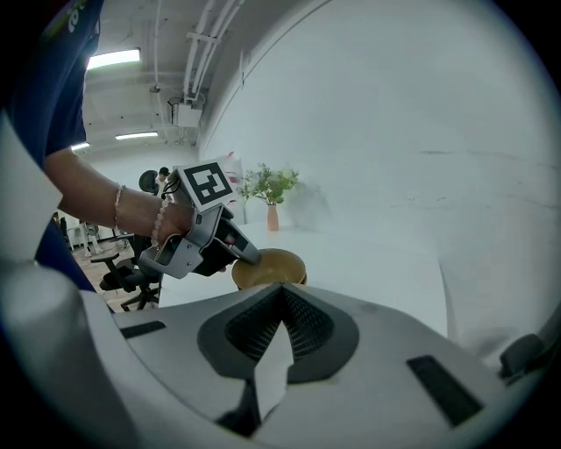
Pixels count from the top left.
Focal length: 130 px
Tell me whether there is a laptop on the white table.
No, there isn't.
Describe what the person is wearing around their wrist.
The person is wearing a beaded bracelet.
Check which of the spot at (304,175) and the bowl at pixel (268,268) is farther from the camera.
The spot at (304,175).
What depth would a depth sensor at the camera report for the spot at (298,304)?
83 millimeters.
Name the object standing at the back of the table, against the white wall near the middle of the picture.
It is a pinkish-orange vase with green leafy stems in it.
